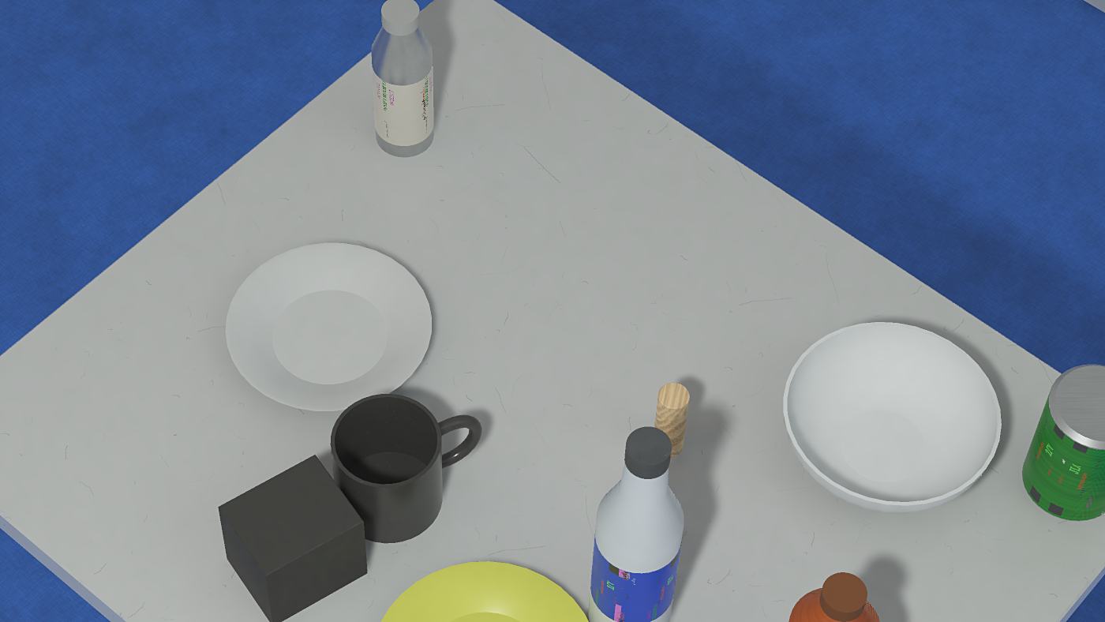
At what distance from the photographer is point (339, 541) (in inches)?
65.85

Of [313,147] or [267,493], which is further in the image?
[313,147]

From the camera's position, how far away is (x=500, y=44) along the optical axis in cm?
203.9

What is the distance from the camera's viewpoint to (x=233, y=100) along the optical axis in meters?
3.011

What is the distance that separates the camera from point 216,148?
9.726 ft

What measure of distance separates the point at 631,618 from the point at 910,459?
27.8cm

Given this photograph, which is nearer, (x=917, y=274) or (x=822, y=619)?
(x=822, y=619)

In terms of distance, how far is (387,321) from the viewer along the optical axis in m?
1.860

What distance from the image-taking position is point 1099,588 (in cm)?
263.6

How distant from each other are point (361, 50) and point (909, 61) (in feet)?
2.352

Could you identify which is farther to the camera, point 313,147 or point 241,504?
point 313,147

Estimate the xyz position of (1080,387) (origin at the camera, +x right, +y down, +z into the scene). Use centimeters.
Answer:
(38.5, 5.6, 171.6)

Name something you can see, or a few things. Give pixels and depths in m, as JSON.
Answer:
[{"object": "cylinder", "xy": [672, 414], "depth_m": 1.749}, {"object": "mug", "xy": [395, 455], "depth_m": 1.790}]

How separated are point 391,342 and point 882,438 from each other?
0.389 meters

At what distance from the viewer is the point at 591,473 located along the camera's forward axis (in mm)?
1791

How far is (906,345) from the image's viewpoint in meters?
1.824

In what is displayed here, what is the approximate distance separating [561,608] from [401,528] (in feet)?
0.438

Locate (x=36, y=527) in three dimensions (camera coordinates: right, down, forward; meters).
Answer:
(-0.383, 0.161, 1.750)
